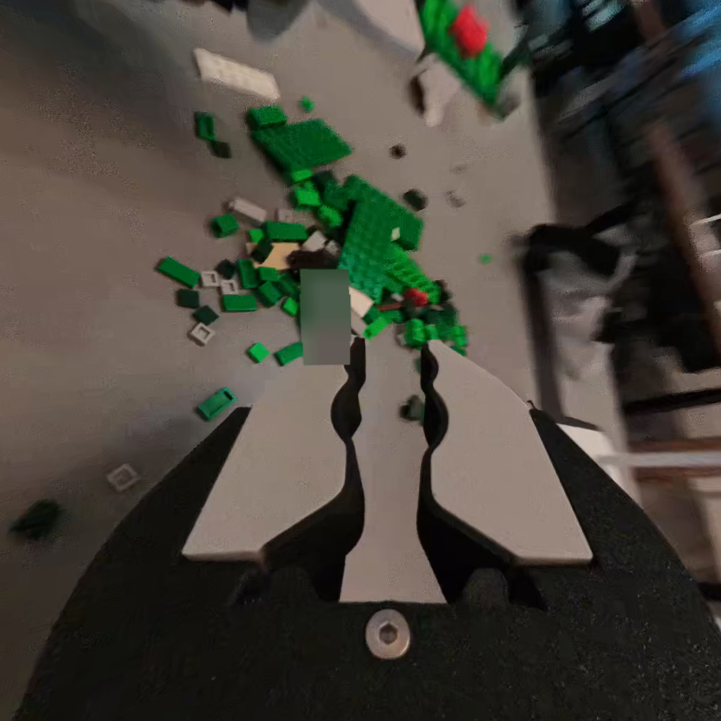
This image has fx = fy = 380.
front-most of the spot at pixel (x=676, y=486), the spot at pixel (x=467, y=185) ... spot at pixel (x=467, y=185)
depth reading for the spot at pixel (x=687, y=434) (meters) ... 2.89
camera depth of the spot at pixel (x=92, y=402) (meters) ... 0.16
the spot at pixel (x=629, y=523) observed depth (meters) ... 0.06
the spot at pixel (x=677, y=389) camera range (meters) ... 3.06
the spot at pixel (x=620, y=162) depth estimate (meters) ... 4.14
